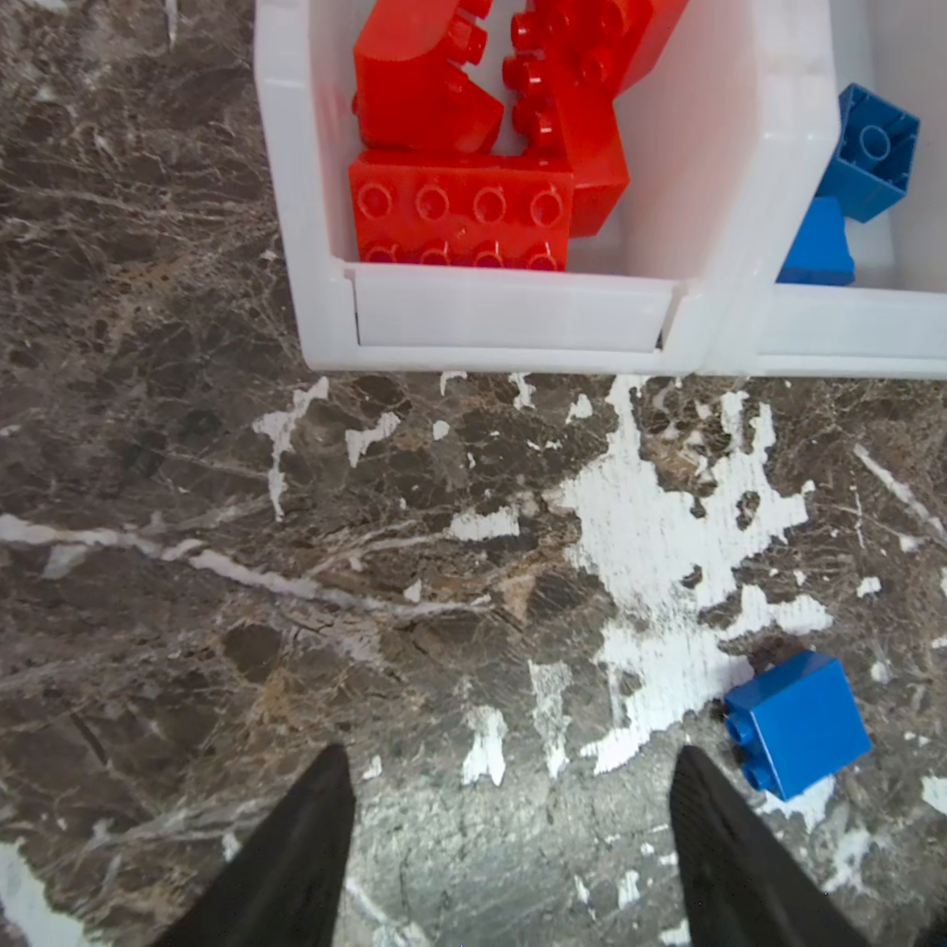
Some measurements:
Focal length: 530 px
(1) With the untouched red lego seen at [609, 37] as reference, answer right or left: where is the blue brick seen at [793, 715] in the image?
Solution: right
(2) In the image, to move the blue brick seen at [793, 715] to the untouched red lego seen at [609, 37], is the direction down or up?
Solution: up
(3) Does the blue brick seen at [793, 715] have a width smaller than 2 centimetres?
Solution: no
